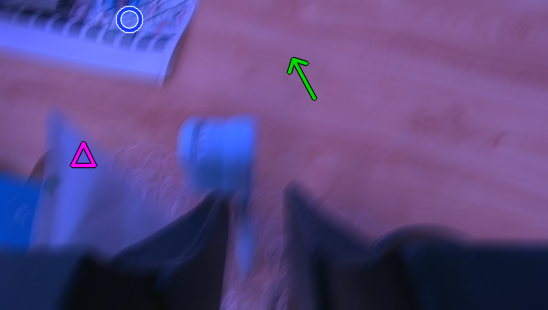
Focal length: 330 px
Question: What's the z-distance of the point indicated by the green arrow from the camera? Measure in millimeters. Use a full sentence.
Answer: Looking through the camera, the point indicated by the green arrow is about 317 mm away.

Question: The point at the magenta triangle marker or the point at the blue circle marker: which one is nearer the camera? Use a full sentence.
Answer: Of the point at the magenta triangle marker and the point at the blue circle marker, the shallower in depth is the point at the magenta triangle marker.

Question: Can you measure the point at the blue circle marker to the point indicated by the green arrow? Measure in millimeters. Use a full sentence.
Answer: The 3D distance between the point at the blue circle marker and the point indicated by the green arrow comes to 167 mm.

